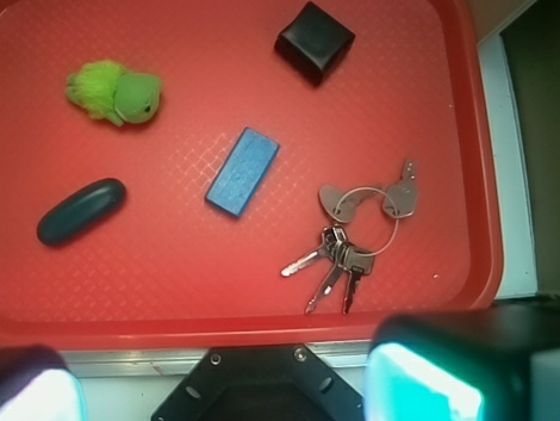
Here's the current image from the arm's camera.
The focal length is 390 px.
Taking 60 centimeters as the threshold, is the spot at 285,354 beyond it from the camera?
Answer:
no
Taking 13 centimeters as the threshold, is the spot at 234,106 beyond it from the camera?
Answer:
yes
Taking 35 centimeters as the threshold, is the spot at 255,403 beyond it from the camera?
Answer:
no
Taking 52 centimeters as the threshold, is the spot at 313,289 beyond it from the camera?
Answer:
no
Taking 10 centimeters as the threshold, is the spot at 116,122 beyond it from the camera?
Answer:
yes
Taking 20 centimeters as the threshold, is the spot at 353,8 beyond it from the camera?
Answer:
yes
